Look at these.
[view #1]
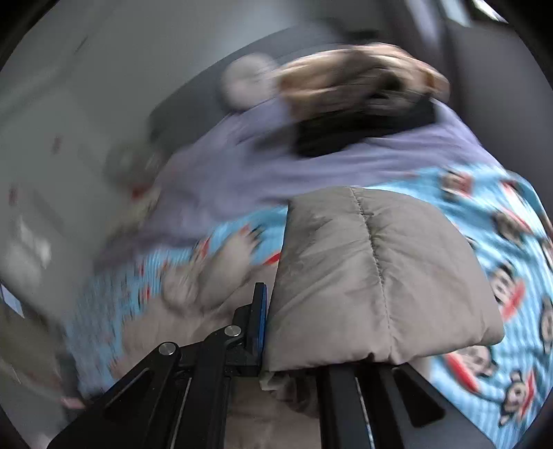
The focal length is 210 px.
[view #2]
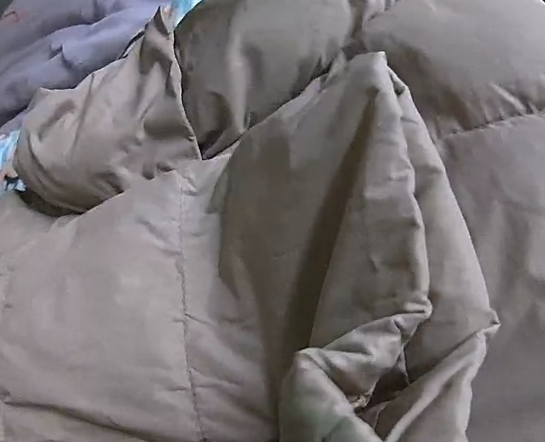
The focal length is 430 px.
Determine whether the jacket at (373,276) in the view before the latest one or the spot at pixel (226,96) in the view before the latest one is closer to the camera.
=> the jacket at (373,276) in the view before the latest one
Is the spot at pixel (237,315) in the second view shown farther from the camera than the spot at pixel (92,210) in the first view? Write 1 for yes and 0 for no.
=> 0
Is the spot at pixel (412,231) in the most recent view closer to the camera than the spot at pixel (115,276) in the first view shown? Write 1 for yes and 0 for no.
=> 1
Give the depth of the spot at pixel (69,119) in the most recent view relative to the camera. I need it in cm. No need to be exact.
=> approximately 18 centimeters
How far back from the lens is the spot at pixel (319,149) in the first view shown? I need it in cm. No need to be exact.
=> approximately 49 centimeters
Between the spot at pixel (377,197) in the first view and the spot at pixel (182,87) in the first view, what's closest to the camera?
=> the spot at pixel (377,197) in the first view
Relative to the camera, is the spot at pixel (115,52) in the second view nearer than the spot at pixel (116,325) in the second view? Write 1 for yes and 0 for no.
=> 0
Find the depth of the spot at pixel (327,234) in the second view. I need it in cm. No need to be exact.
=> approximately 10 centimeters
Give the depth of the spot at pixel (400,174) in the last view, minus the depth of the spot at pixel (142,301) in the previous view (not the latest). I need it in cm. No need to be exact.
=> -41 centimeters
